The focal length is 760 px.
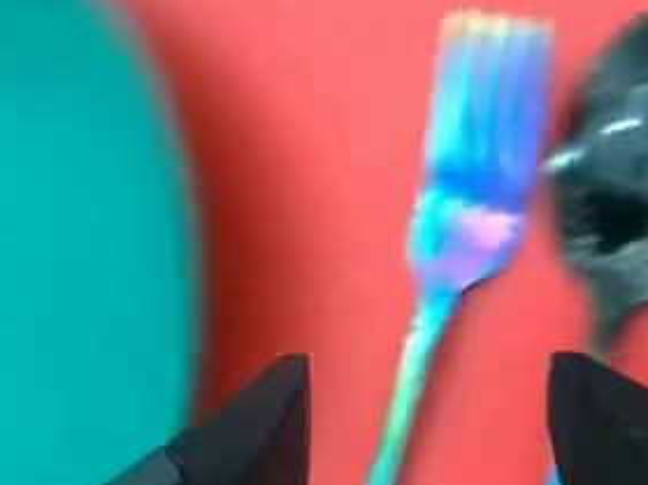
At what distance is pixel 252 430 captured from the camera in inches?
3.13

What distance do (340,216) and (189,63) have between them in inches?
2.75

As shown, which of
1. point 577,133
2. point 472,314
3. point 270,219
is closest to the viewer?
point 577,133

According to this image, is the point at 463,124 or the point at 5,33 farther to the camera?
the point at 5,33

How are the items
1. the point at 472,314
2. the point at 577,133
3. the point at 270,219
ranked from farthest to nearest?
the point at 270,219 → the point at 472,314 → the point at 577,133

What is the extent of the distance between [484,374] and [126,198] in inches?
4.46

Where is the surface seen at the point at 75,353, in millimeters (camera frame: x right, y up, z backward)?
(-76, -34, -235)

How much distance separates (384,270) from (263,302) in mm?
38

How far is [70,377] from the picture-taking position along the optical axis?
0.774 ft

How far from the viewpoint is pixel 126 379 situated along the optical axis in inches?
8.84

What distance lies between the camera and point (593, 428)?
0.088 metres

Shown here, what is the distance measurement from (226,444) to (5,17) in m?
0.198

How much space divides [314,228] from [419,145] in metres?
0.037

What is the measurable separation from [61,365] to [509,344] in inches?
5.46

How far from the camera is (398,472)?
19.6cm

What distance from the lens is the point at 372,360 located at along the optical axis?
0.658ft

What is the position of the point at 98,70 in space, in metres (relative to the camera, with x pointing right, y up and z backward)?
(-0.062, 0.047, -0.212)

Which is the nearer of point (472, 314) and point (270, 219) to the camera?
point (472, 314)

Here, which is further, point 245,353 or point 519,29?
point 245,353

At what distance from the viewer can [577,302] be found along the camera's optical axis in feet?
0.584

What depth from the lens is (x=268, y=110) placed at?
8.61 inches

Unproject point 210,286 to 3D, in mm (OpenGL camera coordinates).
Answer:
(-33, -13, -224)

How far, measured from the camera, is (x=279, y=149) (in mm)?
216
